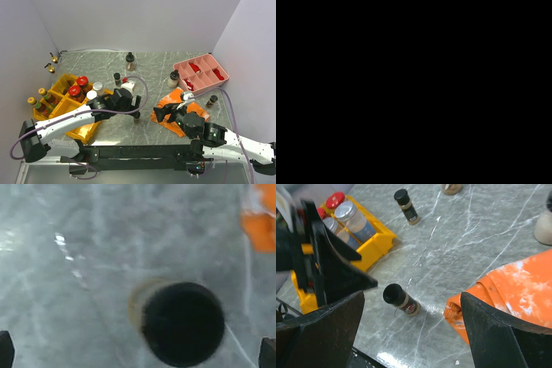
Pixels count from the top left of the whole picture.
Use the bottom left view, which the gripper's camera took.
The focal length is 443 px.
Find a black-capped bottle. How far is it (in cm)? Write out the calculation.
Position in the image: (183, 324)
Edge pixels: (145, 341), (215, 294)
Size in pixels = √((215 - 145)² + (341 - 294)²) = 84 px
Actual size ≈ 4.0 cm
Distance from the camera = focal length × actual size / size in pixels = 443 × 4.0 / 84 = 21.1 cm
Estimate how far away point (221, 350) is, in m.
0.322
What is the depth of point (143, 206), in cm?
30.8
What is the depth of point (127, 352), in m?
0.311
